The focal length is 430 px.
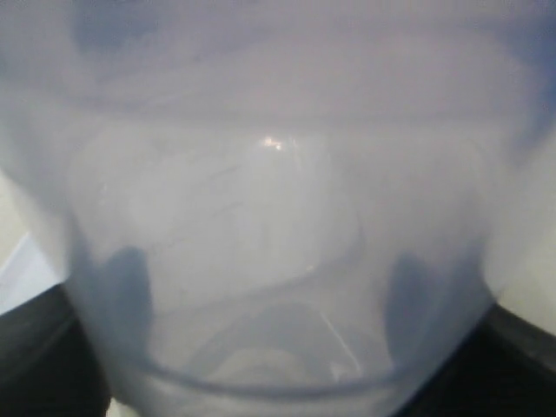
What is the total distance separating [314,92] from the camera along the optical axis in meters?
0.293

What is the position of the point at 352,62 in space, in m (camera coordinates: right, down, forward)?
(0.053, -0.089, 0.300)

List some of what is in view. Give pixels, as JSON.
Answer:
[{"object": "container", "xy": [278, 226]}]

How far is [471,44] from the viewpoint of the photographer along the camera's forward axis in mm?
307

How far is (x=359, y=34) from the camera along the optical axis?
0.305m

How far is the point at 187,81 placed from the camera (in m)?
0.295

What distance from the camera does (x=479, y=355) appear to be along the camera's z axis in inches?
3.19

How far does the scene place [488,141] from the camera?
284 millimetres

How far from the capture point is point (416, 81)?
0.298m

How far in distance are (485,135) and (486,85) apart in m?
0.039

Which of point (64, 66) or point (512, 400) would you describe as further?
point (64, 66)

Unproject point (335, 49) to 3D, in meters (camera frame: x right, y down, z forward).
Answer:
(0.042, -0.098, 0.302)

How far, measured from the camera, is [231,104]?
0.289m

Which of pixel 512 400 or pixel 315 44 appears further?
pixel 315 44

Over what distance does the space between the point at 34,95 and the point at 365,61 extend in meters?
0.225

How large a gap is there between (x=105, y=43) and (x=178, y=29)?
5.0 cm

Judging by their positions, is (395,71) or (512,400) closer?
(512,400)

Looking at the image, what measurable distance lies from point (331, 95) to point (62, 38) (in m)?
0.185
